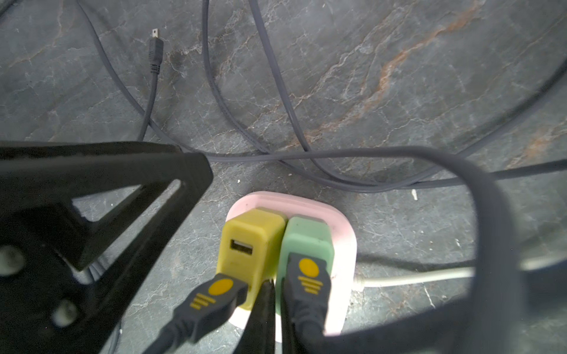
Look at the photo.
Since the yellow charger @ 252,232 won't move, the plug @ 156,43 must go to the right in the image to meet it.
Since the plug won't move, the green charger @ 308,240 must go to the left in the image to meet it.
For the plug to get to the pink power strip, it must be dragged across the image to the right.
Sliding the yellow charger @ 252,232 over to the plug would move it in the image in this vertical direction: up.
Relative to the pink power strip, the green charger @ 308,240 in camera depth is closer.
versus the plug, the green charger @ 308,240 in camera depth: closer
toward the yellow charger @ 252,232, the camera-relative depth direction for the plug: closer
